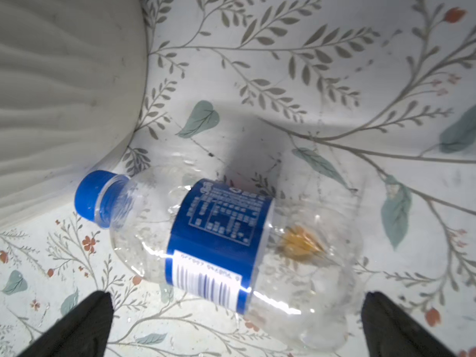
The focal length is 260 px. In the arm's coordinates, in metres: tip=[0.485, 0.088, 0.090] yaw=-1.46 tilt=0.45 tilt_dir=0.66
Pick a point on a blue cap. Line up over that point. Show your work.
Blue cap: at (93, 185)
Where the gripper would land: (245, 279)
Gap right in the image ≈ -0.095 m
Gap up in the image ≈ 0.031 m
Image right, in the arm's axes = (cos(yaw), sin(yaw)) = (cos(-1.46), sin(-1.46)) = (0.111, -0.994)
Image up, in the arm's axes = (-sin(yaw), cos(yaw)) = (0.994, 0.111)
Move = gap right × image right + gap up × image up = -0.095 × (0.111, -0.994) + 0.031 × (0.994, 0.111) = (0.020, 0.098) m
Goal = tip + move = (0.485, 0.088) + (0.020, 0.098) = (0.505, 0.186) m
Length of the move = √(0.020² + 0.098²) = 0.100 m
Lined up already (within 0.02 m)? 0.100 ≥ 0.02, so no
